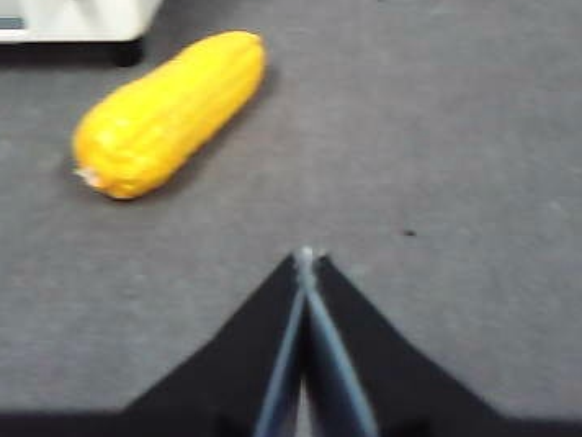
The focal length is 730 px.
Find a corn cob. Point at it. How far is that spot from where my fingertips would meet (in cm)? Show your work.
Where the fingertips would meet: at (311, 271), depth ≈ 13.4 cm
Corn cob: at (169, 112), depth ≈ 33.4 cm
Forward = object depth - fingertip depth = 33.4 - 13.4 = 20.0 cm
Right of the fingertips ≈ -6.5 cm
Down from the fingertips ≈ -3.3 cm
Total distance = √(forward² + right² + down²) = √(20.0² + (-6.5)² + (-3.3)²) = 21.3 cm
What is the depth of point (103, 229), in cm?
32.1
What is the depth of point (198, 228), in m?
0.321
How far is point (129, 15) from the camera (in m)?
0.406
